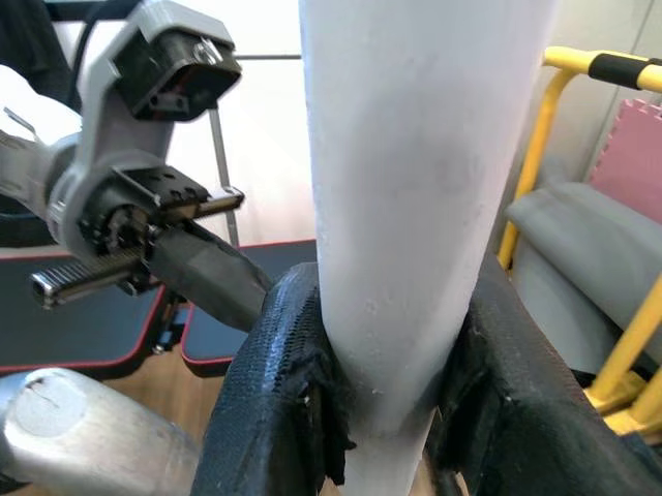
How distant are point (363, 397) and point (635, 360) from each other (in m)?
0.941

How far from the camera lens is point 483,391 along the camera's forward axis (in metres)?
0.061

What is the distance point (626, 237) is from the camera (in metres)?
0.885

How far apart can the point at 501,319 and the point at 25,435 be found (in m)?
0.359

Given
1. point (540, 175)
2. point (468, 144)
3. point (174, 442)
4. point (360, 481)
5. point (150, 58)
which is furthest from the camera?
point (540, 175)

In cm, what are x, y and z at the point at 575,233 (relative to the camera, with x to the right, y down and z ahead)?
(52.8, -2.4, 91.6)

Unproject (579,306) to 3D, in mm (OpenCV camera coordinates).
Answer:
(532, 135, 908)

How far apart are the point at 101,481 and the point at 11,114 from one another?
264 mm

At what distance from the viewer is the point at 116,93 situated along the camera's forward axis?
6.17 inches

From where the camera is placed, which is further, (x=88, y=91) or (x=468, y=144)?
(x=88, y=91)

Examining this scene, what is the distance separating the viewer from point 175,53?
0.147 m

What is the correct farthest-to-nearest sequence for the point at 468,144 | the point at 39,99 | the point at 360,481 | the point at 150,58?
the point at 39,99
the point at 150,58
the point at 360,481
the point at 468,144

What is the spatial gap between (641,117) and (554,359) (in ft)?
3.860

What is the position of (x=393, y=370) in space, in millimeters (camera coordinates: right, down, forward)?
(9, 19, 65)

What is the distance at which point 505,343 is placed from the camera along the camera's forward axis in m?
0.062

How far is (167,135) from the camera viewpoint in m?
0.187

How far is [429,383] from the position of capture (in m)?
0.069

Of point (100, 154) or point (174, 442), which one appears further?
point (174, 442)

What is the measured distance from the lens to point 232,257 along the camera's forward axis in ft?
0.612

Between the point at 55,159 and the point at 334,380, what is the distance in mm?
193

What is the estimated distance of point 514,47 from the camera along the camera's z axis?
0.161 ft

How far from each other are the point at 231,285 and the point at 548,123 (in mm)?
860

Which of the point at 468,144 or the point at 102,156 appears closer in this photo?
the point at 468,144
